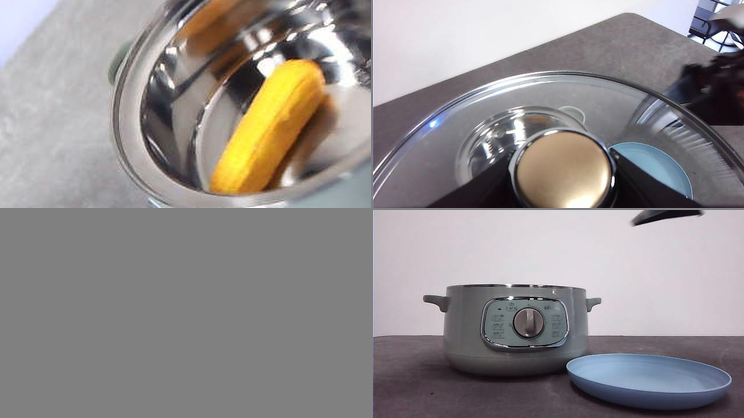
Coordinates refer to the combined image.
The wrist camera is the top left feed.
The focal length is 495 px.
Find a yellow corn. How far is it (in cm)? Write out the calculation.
Location: (272, 124)
Edge pixels: (243, 114), (293, 146)
Size in pixels = √((293 − 243)² + (146 − 114)²) = 59 px
True size ≈ 4.5 cm
Distance from the camera = focal length × true size / size in pixels = 495 × 4.5 / 59 = 37.8 cm
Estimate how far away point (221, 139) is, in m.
0.42
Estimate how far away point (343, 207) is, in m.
0.27
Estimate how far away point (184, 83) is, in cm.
40.8
